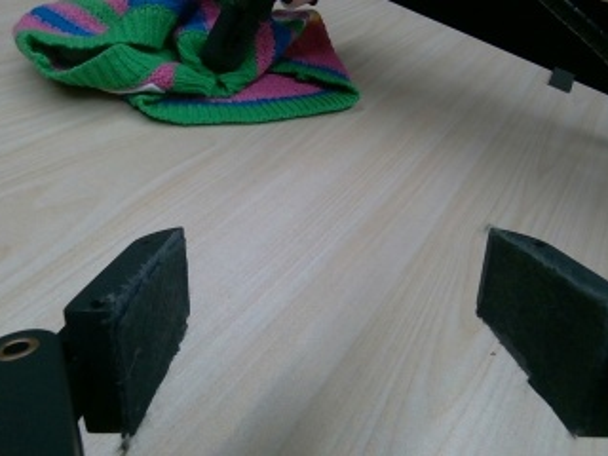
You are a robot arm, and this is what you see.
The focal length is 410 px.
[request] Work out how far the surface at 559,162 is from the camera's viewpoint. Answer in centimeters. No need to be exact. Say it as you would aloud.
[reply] twenty-nine centimetres
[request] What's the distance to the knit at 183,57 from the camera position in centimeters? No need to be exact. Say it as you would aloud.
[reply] twenty-four centimetres
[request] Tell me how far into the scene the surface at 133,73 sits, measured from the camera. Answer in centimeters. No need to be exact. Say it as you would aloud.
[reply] twenty-three centimetres
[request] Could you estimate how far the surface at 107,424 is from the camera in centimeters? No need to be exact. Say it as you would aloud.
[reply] seven centimetres
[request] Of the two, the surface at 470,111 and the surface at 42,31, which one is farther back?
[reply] the surface at 470,111
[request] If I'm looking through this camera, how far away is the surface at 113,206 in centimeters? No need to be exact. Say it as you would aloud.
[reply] nineteen centimetres
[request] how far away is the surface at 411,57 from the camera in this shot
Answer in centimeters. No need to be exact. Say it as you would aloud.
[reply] thirty-six centimetres
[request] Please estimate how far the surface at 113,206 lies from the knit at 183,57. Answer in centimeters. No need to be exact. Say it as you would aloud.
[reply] eleven centimetres
